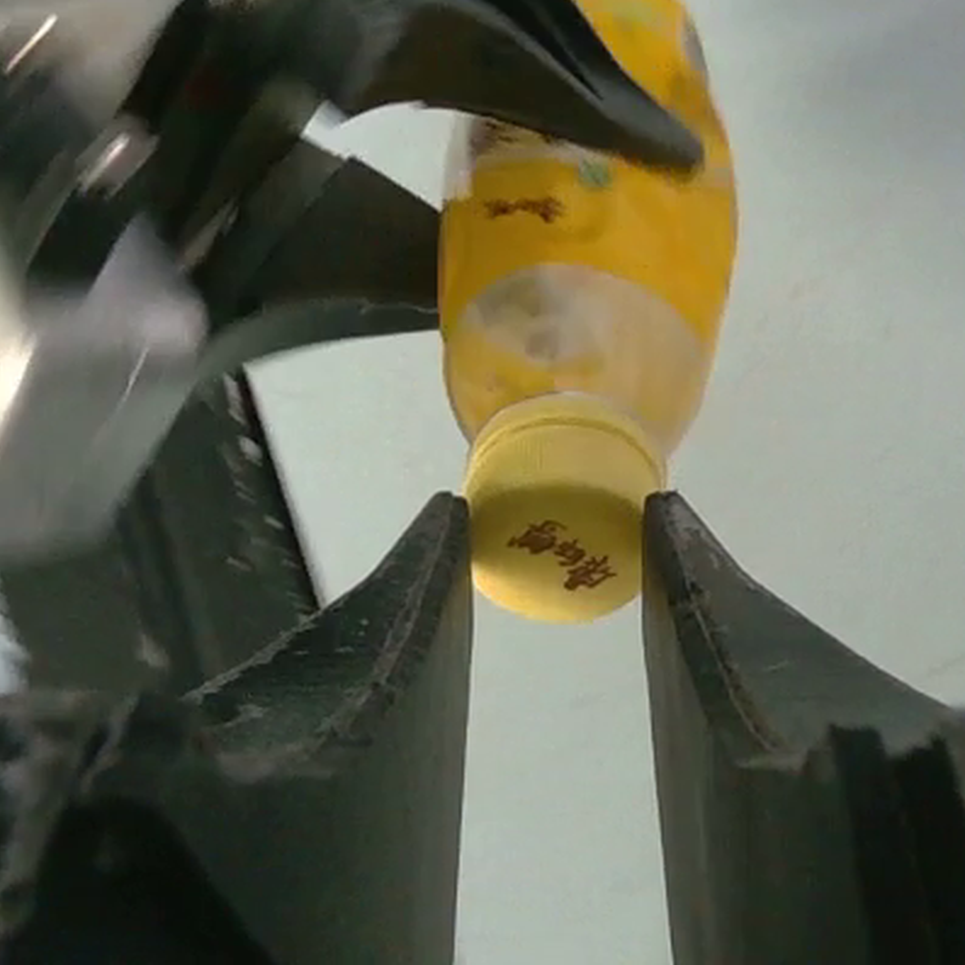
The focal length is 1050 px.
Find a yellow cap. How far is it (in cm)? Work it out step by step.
Pixel: (565, 477)
Opposite edges: (565, 397), (565, 621)
Apparent size = 621 - 397 = 224 px
Physical size: about 3.2 cm
Depth = focal length * physical size / apparent size = 1050 * 3.2 / 224 = 15.0 cm
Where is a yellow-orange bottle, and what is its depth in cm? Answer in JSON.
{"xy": [587, 241], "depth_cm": 19.0}
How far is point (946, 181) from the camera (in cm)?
41.6
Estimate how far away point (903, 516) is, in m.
0.389
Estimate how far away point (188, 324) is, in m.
0.120
